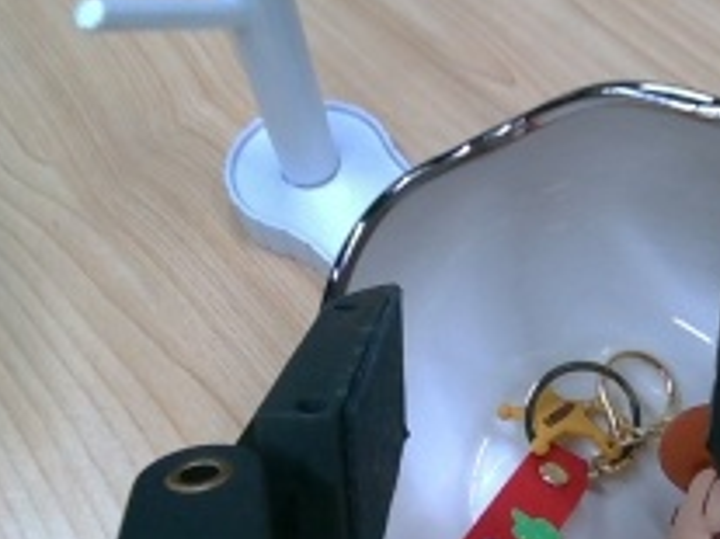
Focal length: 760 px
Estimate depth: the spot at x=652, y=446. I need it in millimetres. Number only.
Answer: 177
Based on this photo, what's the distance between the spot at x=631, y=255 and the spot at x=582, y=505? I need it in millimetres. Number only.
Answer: 64
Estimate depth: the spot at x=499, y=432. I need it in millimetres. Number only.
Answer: 187
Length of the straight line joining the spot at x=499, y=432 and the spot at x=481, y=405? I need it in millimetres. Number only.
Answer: 8
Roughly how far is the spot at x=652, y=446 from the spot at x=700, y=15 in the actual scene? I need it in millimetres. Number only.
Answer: 203
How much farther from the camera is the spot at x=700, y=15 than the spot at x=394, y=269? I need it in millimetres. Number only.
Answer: 127
